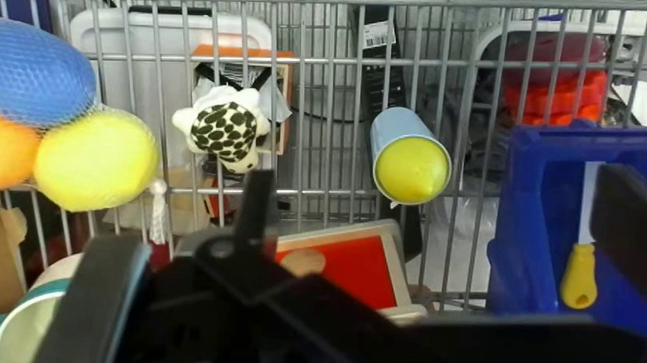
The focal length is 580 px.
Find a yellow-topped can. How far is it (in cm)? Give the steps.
Pixel: (412, 159)
Edge pixels: (374, 183), (433, 134)
Apparent size = √((433 − 374)² + (183 − 134)²) = 77 px
True size ≈ 4.7 cm
Depth = focal length × true size / apparent size = 580 × 4.7 / 77 = 35.4 cm
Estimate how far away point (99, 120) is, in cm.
38.0
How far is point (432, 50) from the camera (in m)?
1.007
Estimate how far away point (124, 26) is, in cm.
77.9
